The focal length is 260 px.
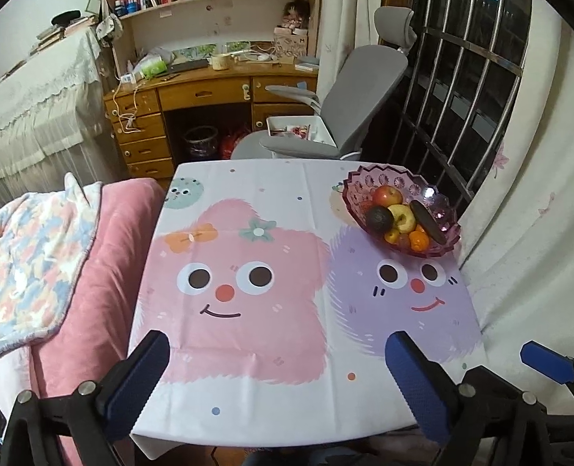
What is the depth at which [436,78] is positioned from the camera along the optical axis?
0.659 meters

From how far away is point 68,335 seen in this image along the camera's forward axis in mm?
450

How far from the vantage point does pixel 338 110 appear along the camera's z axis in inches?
36.36

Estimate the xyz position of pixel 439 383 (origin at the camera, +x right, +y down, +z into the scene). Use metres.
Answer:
(0.055, 0.051, 0.068)

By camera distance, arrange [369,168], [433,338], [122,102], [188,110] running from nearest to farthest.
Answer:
1. [433,338]
2. [369,168]
3. [122,102]
4. [188,110]

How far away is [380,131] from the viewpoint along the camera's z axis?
108.7 cm

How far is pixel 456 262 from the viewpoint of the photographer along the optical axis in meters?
0.506

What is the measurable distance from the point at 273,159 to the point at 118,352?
0.668 m

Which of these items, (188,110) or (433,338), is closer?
(433,338)

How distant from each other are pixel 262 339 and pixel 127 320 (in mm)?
466

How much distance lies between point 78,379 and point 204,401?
389 mm

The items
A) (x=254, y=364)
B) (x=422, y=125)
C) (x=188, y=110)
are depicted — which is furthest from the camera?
(x=188, y=110)

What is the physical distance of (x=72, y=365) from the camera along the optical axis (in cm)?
40.5

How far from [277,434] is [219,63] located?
1.481 m

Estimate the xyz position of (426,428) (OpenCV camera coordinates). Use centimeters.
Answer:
(5.1, 6.7, 6.3)

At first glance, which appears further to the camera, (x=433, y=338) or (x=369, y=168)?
(x=369, y=168)

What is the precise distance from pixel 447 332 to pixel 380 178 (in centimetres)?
38.1

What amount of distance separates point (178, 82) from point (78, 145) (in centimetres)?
71.2

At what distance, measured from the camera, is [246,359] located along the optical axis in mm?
363

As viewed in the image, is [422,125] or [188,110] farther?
[188,110]

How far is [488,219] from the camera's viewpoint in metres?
0.391

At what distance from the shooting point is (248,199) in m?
0.591

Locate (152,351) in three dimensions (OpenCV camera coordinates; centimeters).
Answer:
(-5.5, 4.8, 8.8)
